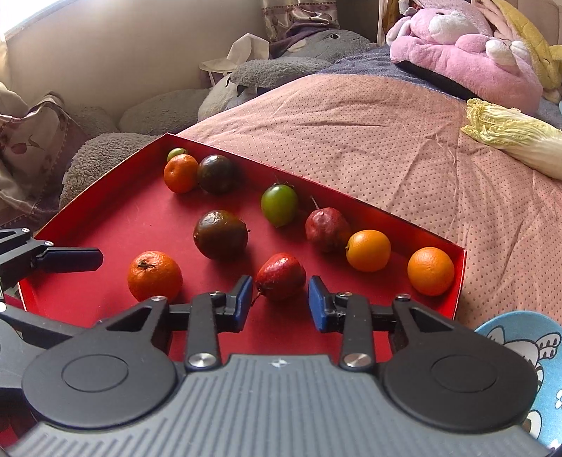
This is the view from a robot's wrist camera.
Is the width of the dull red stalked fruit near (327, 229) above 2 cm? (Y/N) Y
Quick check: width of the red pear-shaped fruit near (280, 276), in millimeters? about 26 mm
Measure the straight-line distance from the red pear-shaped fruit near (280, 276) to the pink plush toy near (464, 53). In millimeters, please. about 533 mm
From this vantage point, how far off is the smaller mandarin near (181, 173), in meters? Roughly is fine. about 0.24 m
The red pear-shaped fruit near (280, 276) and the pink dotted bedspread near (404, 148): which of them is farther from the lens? the pink dotted bedspread
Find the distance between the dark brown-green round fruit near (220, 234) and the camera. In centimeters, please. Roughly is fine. about 18 cm
